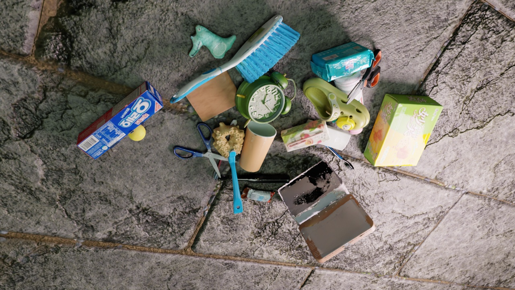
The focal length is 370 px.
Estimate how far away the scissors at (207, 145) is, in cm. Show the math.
Edge pixels: (173, 148), (220, 174)
Actual size parallel to the image plane ≈ 13.9 cm
Apparent size = √((220 - 173)² + (174 - 148)²) = 54 px
Depth = focal length × actual size / apparent size = 370 × 13.9 / 54 = 95.2 cm
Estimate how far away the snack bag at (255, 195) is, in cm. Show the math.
Edge pixels: (242, 192), (272, 197)
Actual size parallel to the image plane ≈ 8.8 cm
Apparent size = √((272 - 242)² + (197 - 192)²) = 30 px
Depth = focal length × actual size / apparent size = 370 × 8.8 / 30 = 108.5 cm
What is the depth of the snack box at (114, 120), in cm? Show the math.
Edge pixels: (82, 150), (157, 91)
Actual size parallel to the image plane ≈ 21.5 cm
Apparent size = √((157 - 82)² + (150 - 91)²) = 95 px
Depth = focal length × actual size / apparent size = 370 × 21.5 / 95 = 83.7 cm
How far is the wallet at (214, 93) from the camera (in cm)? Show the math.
Edge pixels: (194, 109), (235, 85)
Actual size parallel to the image plane ≈ 11.3 cm
Apparent size = √((235 - 194)² + (109 - 85)²) = 48 px
Depth = focal length × actual size / apparent size = 370 × 11.3 / 48 = 87.1 cm
